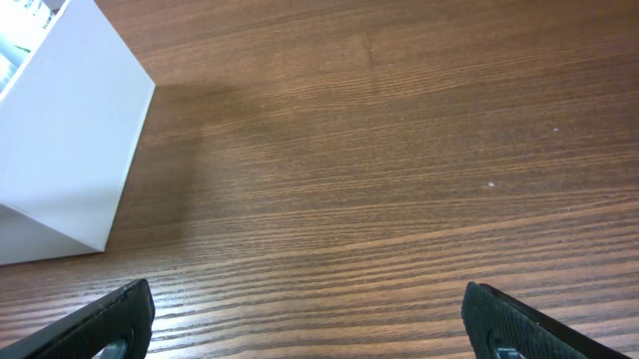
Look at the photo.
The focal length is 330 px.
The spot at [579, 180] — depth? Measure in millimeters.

203 mm

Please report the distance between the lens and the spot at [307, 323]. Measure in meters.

0.19 m

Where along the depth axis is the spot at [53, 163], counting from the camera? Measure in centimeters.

20 cm

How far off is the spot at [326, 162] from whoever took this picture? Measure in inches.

10 in

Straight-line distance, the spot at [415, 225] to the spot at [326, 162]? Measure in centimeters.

8 cm

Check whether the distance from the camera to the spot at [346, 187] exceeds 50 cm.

nope

